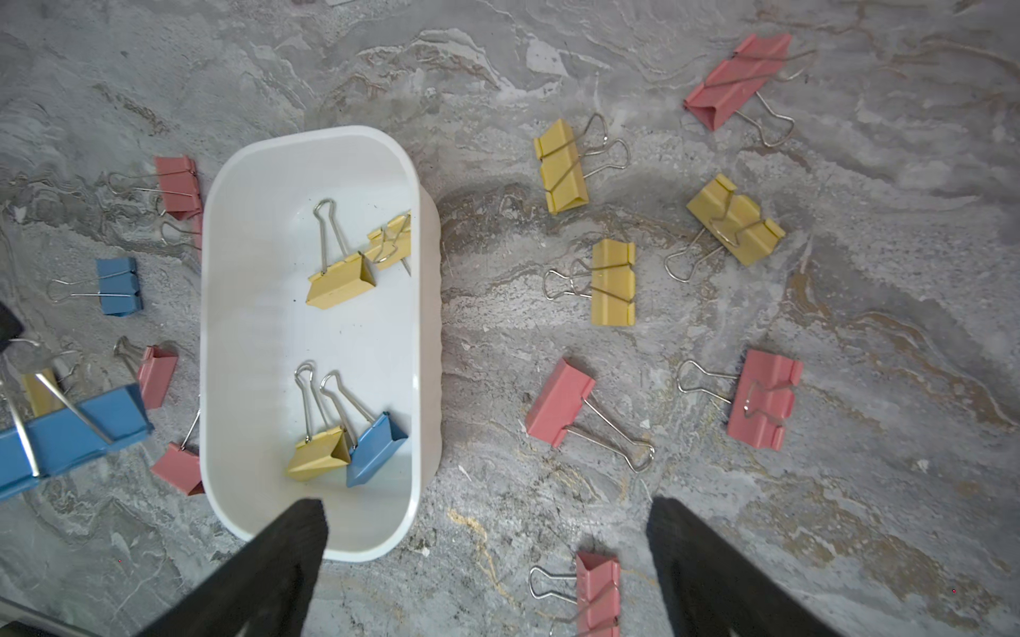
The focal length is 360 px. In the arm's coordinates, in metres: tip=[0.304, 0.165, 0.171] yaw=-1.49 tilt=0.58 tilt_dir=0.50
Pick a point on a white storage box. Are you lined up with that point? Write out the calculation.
White storage box: at (260, 331)
Spot straight below the gripper: (548, 411)
Error right in the image: about -0.222 m
Error up in the image: about 0.047 m
Image right, in the arm's axes = (cos(yaw), sin(yaw)) = (cos(-1.49), sin(-1.49)) = (0.081, -0.997)
Image up, in the arm's axes = (-sin(yaw), cos(yaw)) = (0.997, 0.081)
Move = error right * image right + error up * image up = -0.222 * (0.081, -0.997) + 0.047 * (0.997, 0.081) = (0.029, 0.225) m
Goal = tip + move = (0.304, 0.165) + (0.029, 0.225) = (0.333, 0.390) m
Length of the move = sqrt(0.029^2 + 0.225^2) = 0.227 m
Lined up (within 0.02 m)? 0.227 >= 0.02, so no
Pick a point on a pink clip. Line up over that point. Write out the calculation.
Pink clip: at (598, 584)
Spot straight below the gripper: (548, 411)
Error right in the image: about 0.032 m
Error up in the image: about -0.101 m
Image right, in the arm's axes = (cos(yaw), sin(yaw)) = (cos(-1.49), sin(-1.49)) = (0.081, -0.997)
Image up, in the arm's axes = (-sin(yaw), cos(yaw)) = (0.997, 0.081)
Move = error right * image right + error up * image up = 0.032 * (0.081, -0.997) + (-0.101) * (0.997, 0.081) = (-0.098, -0.040) m
Goal = tip + move = (0.304, 0.165) + (-0.098, -0.040) = (0.206, 0.125) m
Length of the move = sqrt((-0.098)^2 + (-0.040)^2) = 0.106 m
Lined up to begin with (within 0.02 m)? 0.106 >= 0.02, so no
